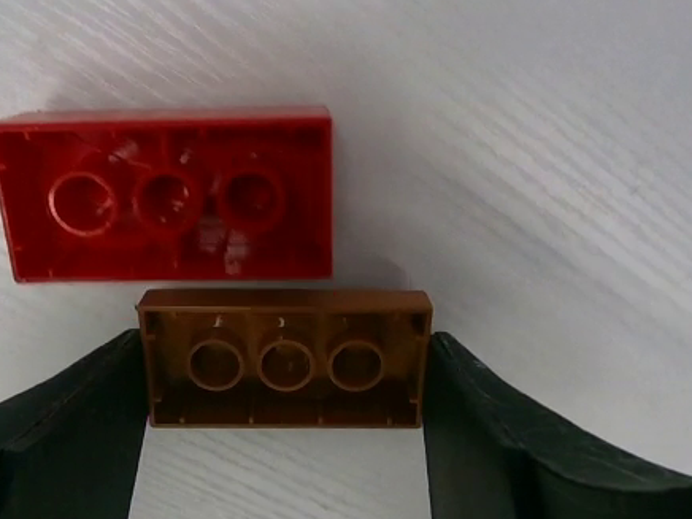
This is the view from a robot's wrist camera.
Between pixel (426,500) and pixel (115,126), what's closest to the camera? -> pixel (115,126)
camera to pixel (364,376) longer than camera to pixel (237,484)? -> no
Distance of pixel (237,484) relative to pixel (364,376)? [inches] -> 2.2
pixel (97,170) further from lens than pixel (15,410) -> yes
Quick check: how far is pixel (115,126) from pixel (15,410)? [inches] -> 2.0
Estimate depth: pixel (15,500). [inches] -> 3.0
